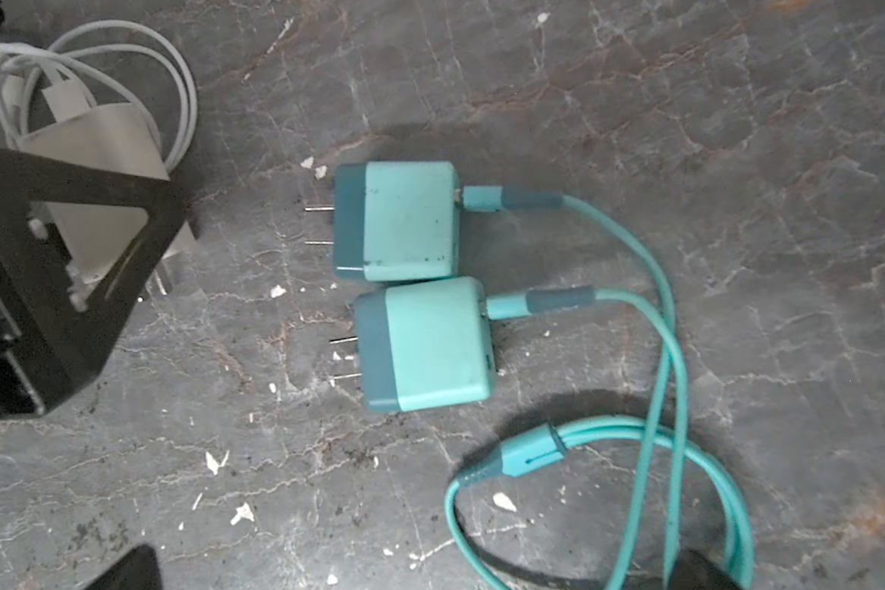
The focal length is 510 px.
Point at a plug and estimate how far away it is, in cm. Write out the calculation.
Pixel: (426, 356)
Edge pixels: (358, 354), (489, 336)
Size in the image = sqrt((489 - 358)^2 + (354 - 336)^2) = 132 px
Actual size ≈ 4.8 cm
Distance from the camera = focal length * actual size / size in the image = 510 * 4.8 / 132 = 18.5 cm
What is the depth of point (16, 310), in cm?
13.6
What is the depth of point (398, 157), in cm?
21.3
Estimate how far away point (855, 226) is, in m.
0.174
